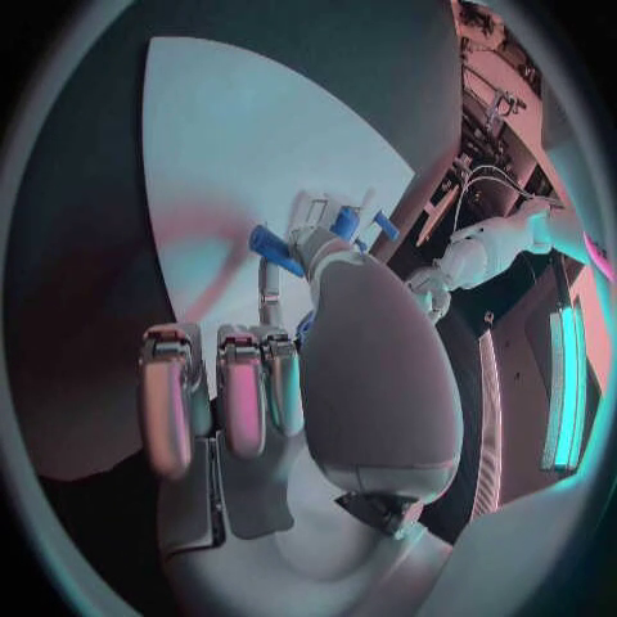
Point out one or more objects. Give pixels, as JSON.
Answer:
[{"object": "small blue peg", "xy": [277, 248]}]

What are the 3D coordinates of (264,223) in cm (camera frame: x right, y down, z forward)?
(-3.2, -5.4, 12.9)

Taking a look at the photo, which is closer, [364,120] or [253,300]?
[364,120]

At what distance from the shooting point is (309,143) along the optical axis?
0.104 metres

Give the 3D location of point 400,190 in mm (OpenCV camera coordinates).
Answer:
(180, -176, 270)

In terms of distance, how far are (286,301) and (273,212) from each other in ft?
0.431

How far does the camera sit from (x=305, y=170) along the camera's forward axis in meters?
0.120

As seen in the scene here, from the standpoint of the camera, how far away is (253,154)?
8.7cm

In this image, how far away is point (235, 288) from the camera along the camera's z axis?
154 millimetres

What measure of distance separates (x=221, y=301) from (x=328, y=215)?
0.391 feet

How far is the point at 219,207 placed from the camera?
0.094 m

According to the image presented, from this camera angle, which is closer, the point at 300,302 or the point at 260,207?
the point at 260,207

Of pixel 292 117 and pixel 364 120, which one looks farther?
pixel 364 120

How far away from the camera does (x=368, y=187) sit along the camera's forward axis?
0.193 meters

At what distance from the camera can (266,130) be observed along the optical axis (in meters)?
0.080

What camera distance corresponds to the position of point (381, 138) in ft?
0.471

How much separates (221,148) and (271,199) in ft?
0.170

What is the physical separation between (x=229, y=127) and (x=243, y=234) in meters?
0.064
